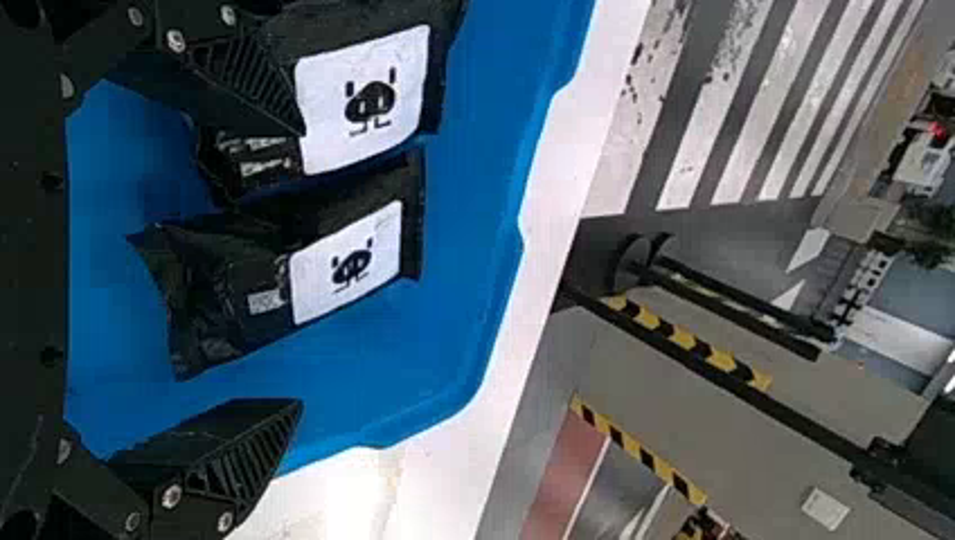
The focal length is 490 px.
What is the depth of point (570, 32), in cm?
22.9
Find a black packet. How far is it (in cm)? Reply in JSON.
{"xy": [226, 259], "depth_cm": 19.0}
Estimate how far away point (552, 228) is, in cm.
43.1
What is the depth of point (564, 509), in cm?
354.9
